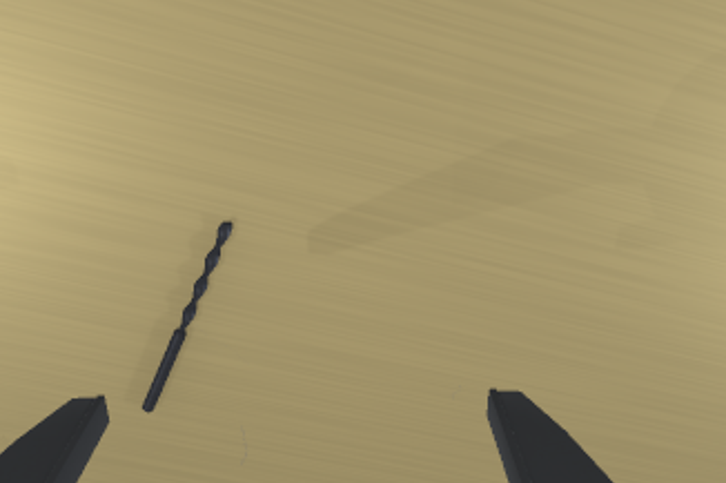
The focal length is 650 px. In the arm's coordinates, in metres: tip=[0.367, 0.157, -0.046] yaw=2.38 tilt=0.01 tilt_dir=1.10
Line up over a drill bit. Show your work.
Drill bit: pixel (188, 319)
Spot straight below the gripper: (310, 283)
Gap right in the image ~ -0.032 m
Gap up in the image ~ -0.008 m
Image right, in the arm's axes = (cos(yaw), sin(yaw)) = (cos(2.38), sin(2.38)) = (-0.724, 0.690)
Image up, in the arm's axes = (-sin(yaw), cos(yaw)) = (-0.690, -0.724)
Move = gap right * image right + gap up * image up = -0.032 * (-0.724, 0.690) + (-0.008) * (-0.690, -0.724) = (0.029, -0.016) m
New position = tip + move = (0.367, 0.157) + (0.029, -0.016) = (0.396, 0.141) m
Distance to move = sqrt(0.029**2 + (-0.016)**2) = 0.033 m
Lined up before the move (within 0.02 m)? 0.033 >= 0.02, so no
